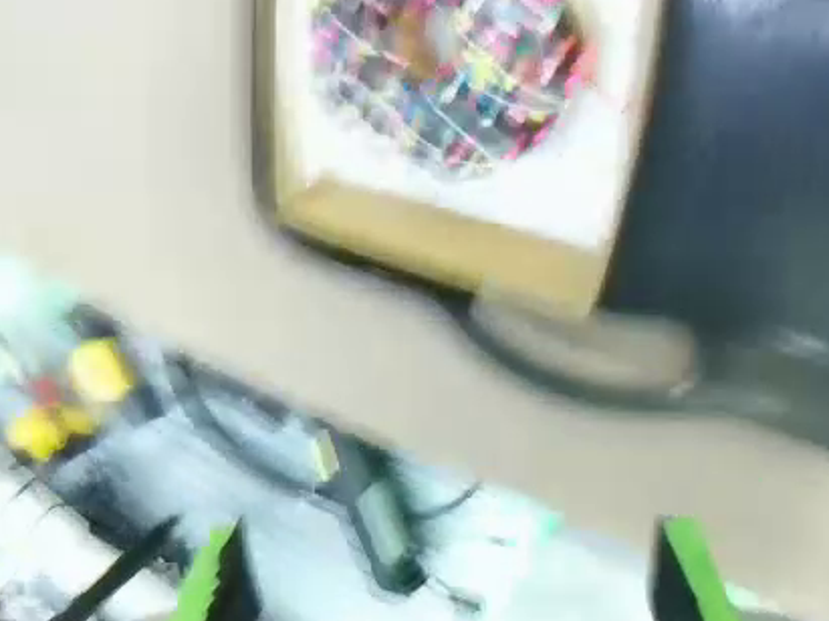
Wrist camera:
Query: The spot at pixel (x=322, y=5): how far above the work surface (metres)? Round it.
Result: 0.05 m.
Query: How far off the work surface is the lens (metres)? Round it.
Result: 0.24 m.
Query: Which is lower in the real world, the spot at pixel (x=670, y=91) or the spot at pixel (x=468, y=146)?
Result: The spot at pixel (x=670, y=91).
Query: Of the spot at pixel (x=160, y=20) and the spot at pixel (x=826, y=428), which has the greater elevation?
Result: The spot at pixel (x=826, y=428).
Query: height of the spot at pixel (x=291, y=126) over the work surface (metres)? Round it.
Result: 0.03 m.
